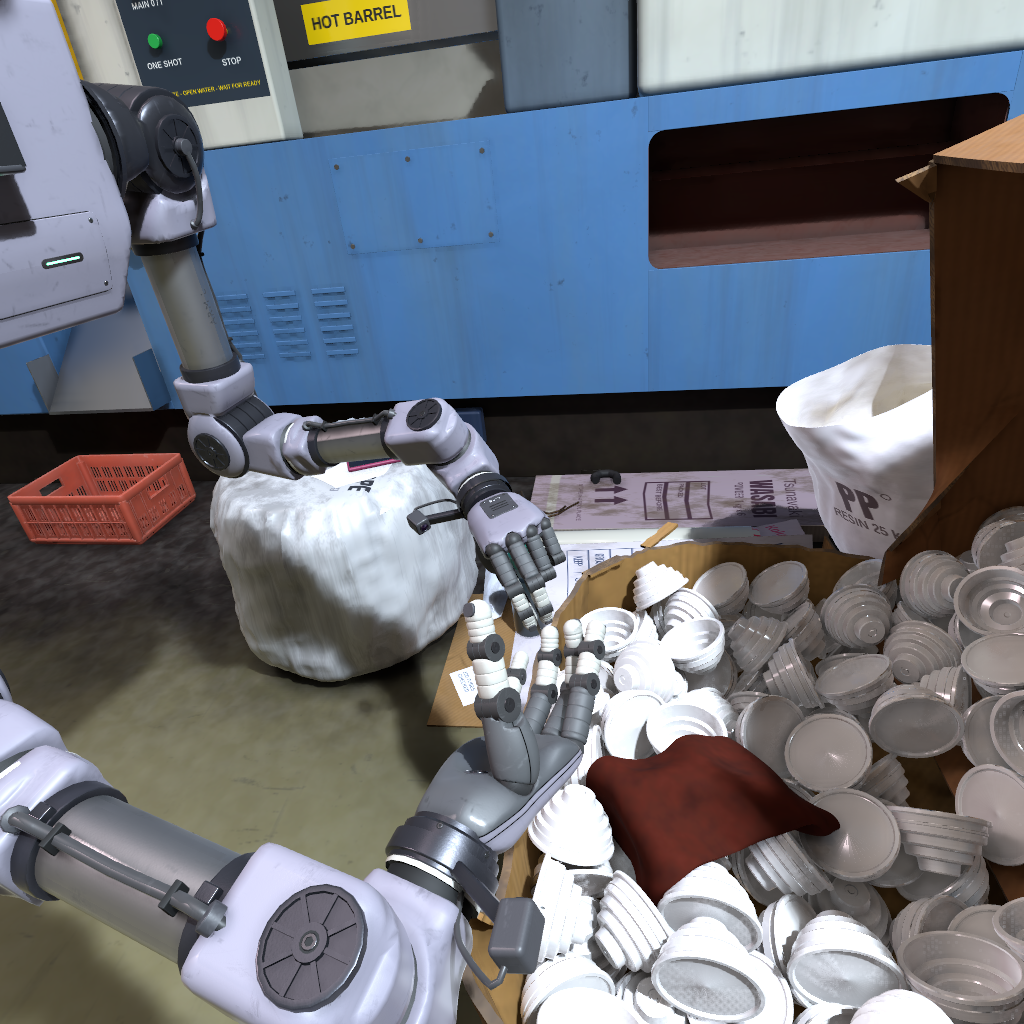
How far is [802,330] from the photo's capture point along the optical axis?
5.568ft

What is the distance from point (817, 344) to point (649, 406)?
466mm

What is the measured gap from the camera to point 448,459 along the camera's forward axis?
76.1 centimetres

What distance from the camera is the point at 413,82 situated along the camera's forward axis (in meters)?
2.492

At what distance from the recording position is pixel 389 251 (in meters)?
1.774

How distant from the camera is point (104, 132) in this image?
60.8cm

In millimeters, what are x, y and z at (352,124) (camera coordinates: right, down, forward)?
(-622, -1510, 2587)

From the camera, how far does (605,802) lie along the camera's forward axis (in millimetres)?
572

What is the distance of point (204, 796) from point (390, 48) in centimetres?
206.0

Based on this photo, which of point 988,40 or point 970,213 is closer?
point 970,213

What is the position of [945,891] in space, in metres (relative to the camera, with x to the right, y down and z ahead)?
(0.336, 0.294, 0.515)

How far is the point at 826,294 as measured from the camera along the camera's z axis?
164.6 cm

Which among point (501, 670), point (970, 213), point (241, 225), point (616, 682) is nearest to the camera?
point (501, 670)

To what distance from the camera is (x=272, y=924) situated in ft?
0.892

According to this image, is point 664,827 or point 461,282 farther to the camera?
point 461,282

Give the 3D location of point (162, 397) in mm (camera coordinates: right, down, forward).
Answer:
(-1098, -360, 2086)

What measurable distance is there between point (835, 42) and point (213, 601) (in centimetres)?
199.5

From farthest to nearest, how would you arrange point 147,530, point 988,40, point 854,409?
point 147,530 → point 988,40 → point 854,409

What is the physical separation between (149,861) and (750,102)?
5.687ft

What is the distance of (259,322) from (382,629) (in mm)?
1119

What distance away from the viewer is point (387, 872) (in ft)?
1.145

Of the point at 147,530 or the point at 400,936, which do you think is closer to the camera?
the point at 400,936

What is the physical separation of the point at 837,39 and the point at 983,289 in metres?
1.300
